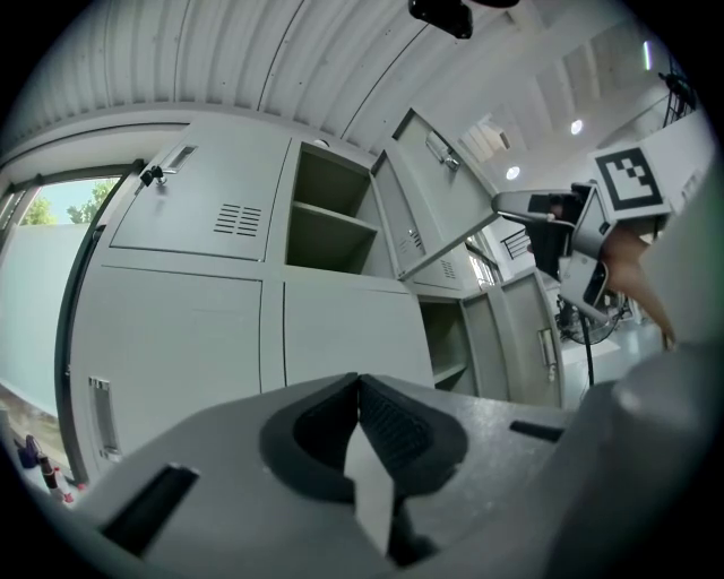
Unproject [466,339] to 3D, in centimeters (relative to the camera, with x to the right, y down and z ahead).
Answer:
(34.6, 16.3, 50.0)

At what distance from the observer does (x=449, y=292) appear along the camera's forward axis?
477 mm

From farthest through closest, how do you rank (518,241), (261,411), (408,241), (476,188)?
(518,241) → (408,241) → (476,188) → (261,411)

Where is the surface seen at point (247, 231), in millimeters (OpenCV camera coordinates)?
(-176, -91, 229)

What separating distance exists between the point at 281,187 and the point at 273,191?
0.023 metres

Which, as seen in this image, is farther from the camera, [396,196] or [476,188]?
[396,196]

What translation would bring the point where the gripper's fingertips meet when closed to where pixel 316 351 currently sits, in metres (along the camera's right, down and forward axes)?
(-0.070, 0.031, 0.115)

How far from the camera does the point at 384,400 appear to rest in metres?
0.075

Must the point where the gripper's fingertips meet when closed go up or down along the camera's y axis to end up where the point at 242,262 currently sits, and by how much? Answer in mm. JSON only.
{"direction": "up", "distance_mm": 92}

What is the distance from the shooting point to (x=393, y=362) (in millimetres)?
284

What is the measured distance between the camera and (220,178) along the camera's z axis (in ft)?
0.743

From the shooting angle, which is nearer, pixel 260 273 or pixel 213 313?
pixel 213 313

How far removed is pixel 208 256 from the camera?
187 millimetres

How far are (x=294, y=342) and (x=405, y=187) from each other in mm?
393

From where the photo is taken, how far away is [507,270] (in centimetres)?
401.1

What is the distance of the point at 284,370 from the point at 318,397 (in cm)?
15.7

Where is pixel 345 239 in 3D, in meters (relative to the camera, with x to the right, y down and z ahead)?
(-0.046, -0.151, 0.492)

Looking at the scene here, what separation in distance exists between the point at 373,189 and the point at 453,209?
314 millimetres

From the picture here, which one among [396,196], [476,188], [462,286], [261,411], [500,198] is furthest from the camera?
[462,286]

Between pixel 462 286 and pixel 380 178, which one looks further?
pixel 462 286

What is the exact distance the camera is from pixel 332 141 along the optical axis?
111.2 cm

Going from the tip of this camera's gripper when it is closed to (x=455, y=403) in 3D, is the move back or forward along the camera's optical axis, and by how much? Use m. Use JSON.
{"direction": "back", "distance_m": 0.053}

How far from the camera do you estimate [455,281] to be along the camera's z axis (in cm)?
52.8

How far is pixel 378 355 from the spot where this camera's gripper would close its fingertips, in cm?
17.4

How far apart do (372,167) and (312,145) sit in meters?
0.202

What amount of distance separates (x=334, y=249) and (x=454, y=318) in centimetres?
46.9

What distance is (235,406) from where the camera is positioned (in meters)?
0.048
